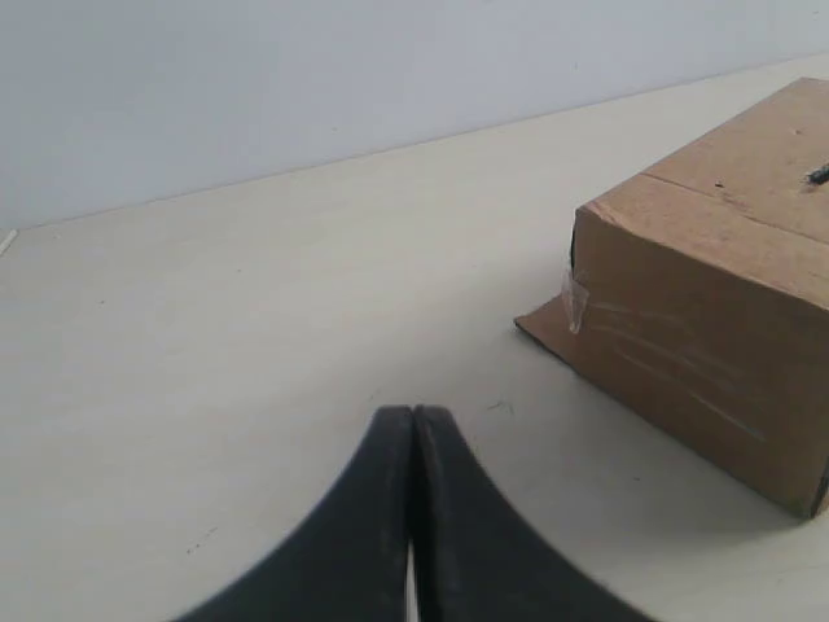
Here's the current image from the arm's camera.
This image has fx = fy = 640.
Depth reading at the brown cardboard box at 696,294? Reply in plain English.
The z-distance from the camera to the brown cardboard box at 696,294 is 265 mm.
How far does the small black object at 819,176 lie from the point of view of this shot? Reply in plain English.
The estimated depth of the small black object at 819,176 from the camera is 291 mm.
